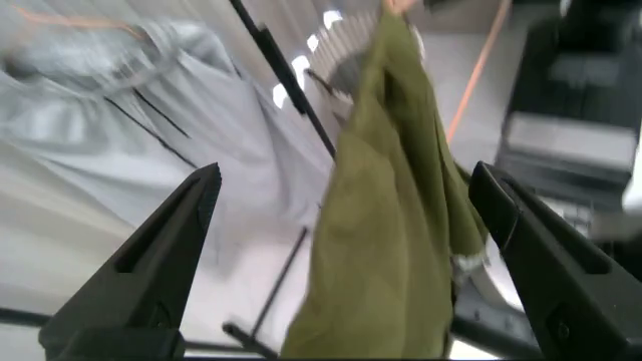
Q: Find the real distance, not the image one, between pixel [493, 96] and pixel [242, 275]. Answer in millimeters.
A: 1278 mm
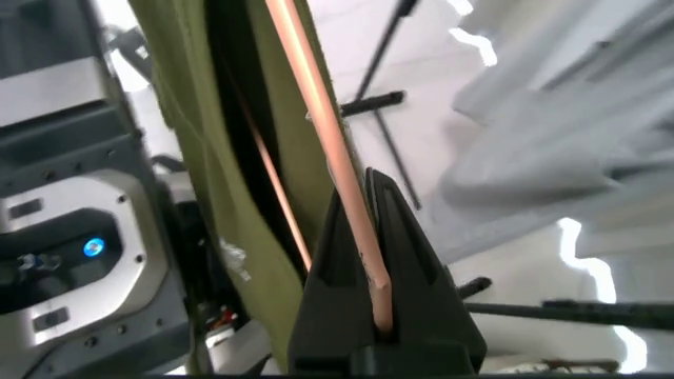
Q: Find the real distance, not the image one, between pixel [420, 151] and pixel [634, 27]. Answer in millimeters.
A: 872 mm
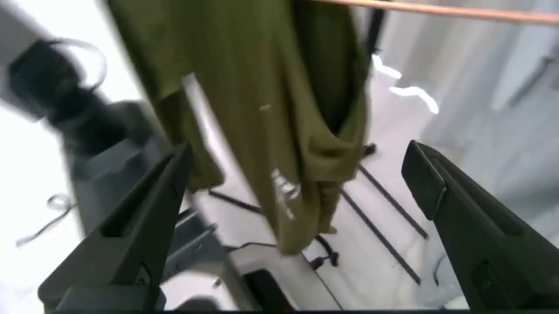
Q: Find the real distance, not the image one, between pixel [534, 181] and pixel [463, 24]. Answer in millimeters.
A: 1036 mm
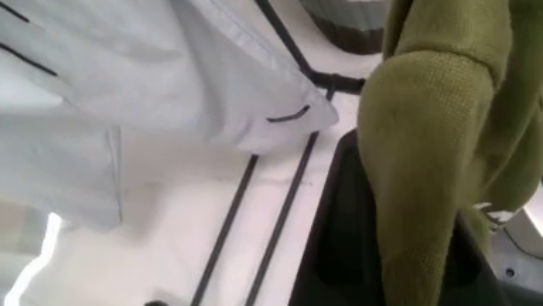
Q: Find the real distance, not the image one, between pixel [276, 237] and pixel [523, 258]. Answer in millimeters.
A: 883 mm
